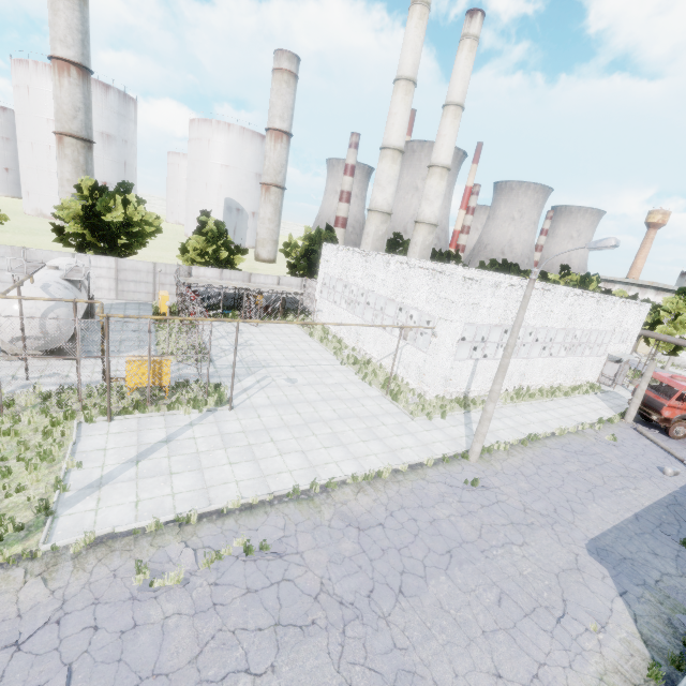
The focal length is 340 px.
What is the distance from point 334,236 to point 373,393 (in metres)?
24.4

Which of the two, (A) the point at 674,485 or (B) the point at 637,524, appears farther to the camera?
(A) the point at 674,485

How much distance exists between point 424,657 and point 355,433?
9176mm

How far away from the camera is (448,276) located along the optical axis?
20.4 metres

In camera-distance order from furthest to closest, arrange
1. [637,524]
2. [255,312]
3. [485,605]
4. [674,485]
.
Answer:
[255,312] → [674,485] → [637,524] → [485,605]

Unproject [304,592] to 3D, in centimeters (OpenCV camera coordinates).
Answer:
(-98, 642, 884)

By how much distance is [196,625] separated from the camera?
25.3 feet

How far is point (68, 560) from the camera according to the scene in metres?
8.55

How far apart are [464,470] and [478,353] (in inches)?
831

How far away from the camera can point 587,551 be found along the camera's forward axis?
39.1ft

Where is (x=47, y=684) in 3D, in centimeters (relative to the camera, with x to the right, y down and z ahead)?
(-545, 630, 633)

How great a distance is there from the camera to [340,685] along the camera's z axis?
713cm

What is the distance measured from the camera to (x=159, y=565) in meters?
8.83

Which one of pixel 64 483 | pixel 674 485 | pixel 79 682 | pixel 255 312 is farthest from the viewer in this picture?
pixel 255 312

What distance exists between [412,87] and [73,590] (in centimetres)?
4272

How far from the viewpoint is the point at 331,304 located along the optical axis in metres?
32.8

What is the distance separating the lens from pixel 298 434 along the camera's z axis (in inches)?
614

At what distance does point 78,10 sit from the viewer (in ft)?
178

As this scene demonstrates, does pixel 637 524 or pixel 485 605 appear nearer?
pixel 485 605

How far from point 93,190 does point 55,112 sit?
46.0 metres

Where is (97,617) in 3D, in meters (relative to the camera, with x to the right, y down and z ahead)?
(-5.38, 6.01, 7.50)

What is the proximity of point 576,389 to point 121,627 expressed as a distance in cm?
3262

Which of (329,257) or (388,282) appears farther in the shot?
(329,257)
